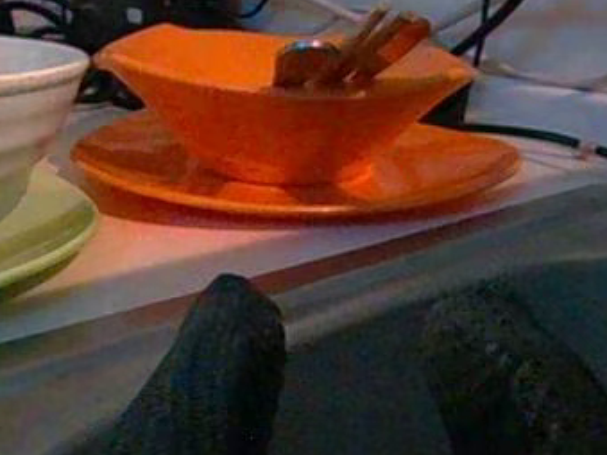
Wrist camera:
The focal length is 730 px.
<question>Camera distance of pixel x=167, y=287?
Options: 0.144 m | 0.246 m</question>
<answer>0.246 m</answer>
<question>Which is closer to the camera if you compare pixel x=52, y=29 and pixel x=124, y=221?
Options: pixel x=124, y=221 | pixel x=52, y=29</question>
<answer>pixel x=124, y=221</answer>
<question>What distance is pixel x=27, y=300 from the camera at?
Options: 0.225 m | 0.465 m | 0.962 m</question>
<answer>0.225 m</answer>
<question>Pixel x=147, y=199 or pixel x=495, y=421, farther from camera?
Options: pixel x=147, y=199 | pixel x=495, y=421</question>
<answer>pixel x=147, y=199</answer>
